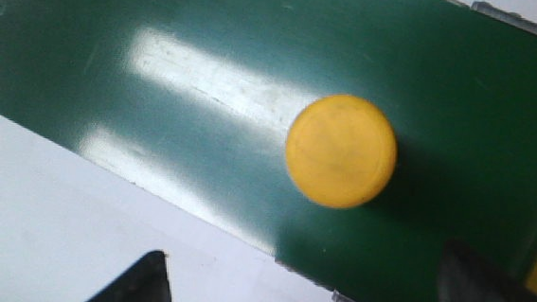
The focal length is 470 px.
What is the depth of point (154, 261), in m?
0.104
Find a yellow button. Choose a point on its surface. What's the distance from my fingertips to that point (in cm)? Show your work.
Where the fingertips would meet: at (311, 282), depth ≈ 11.7 cm
Yellow button: at (342, 149), depth ≈ 14.8 cm
Forward = object depth − fingertip depth = 14.8 − 11.7 = 3.1 cm
Right of the fingertips ≈ 1.0 cm
Down from the fingertips ≈ -3.4 cm
Distance = √(forward² + right² + down²) = √(3.1² + 1.0² + (-3.4)²) = 4.7 cm
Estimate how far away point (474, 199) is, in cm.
22.2
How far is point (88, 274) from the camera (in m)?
0.323
